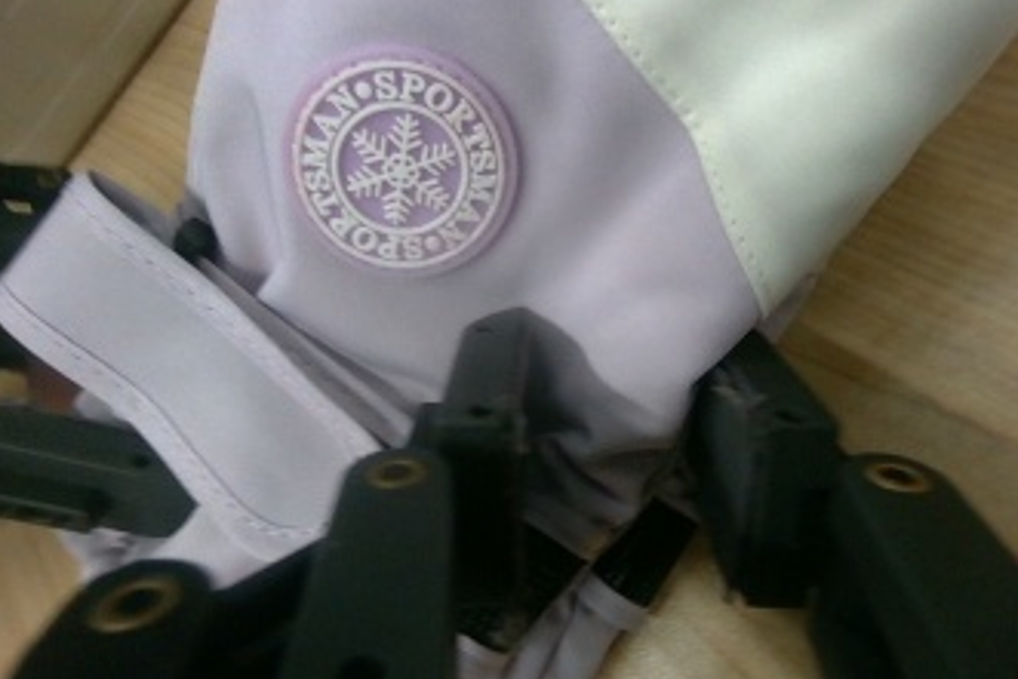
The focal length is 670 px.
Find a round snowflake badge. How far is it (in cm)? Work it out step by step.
Location: (404, 145)
Edges: (293, 162), (515, 162)
Apparent size = 515 − 293 = 222 px
Actual size ≈ 3.3 cm
Depth = focal length × actual size / apparent size = 670 × 3.3 / 222 = 10.0 cm
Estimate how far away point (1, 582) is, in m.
0.191
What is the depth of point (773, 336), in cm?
11.7
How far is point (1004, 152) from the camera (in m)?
0.111
